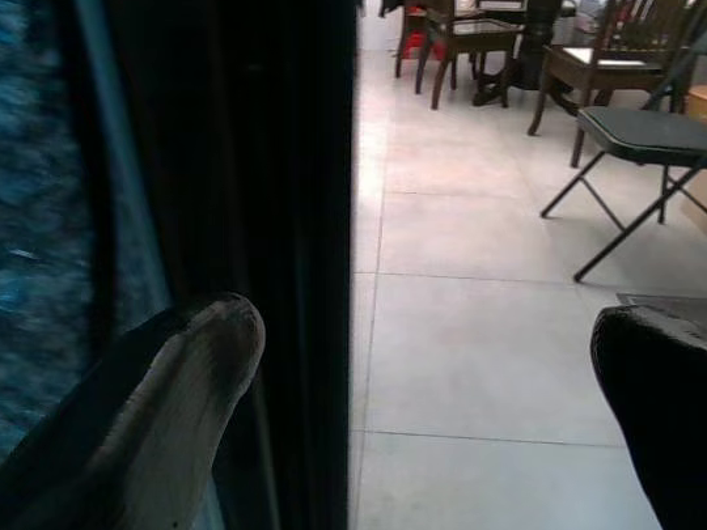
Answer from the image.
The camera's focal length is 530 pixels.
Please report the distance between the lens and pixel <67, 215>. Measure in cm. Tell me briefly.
Looking through the camera, pixel <67, 215> is about 15.5 centimetres away.

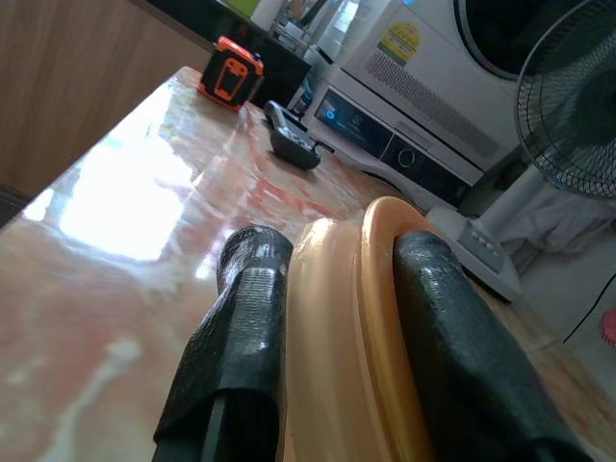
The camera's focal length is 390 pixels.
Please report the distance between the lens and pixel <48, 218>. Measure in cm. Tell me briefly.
Looking through the camera, pixel <48, 218> is about 23.7 centimetres away.

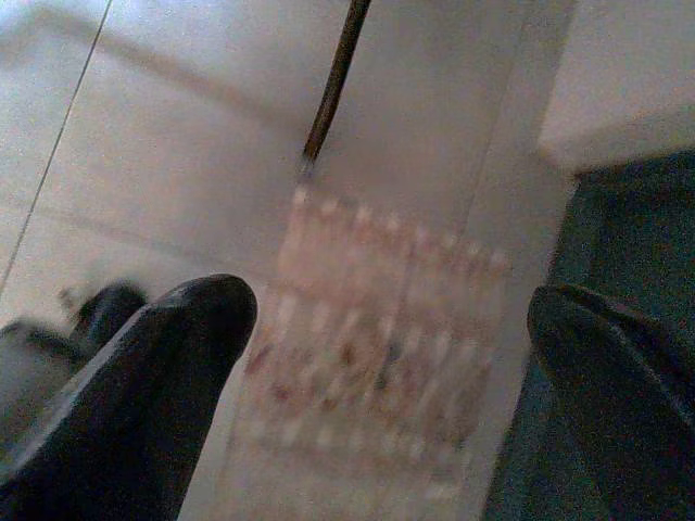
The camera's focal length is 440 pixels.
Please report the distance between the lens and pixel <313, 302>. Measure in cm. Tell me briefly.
Looking through the camera, pixel <313, 302> is about 64.5 centimetres away.

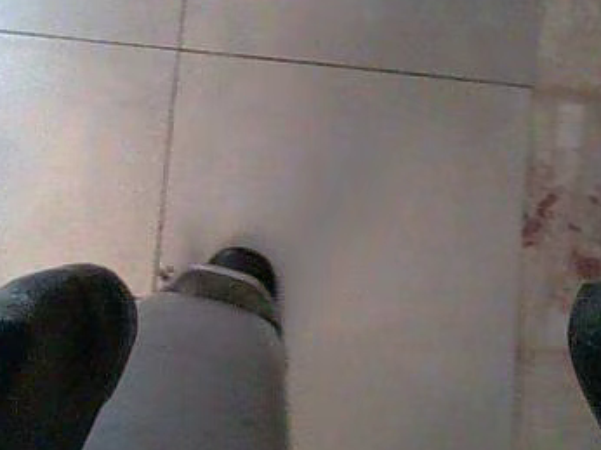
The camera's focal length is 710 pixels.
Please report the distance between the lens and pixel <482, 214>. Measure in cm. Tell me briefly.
Looking through the camera, pixel <482, 214> is about 61.1 centimetres away.

